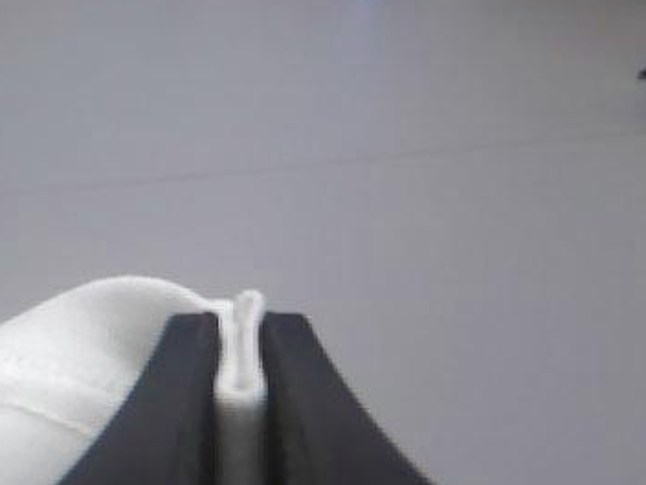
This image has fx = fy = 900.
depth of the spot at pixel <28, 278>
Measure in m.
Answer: ~0.980 m
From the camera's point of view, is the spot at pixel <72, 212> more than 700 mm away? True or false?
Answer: True
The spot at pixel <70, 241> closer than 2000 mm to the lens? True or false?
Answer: True
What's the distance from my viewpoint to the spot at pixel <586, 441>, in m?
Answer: ~0.902 m
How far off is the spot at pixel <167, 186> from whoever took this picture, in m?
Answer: ~1.176 m
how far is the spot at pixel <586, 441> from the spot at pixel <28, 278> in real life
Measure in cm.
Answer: ~58.4 cm
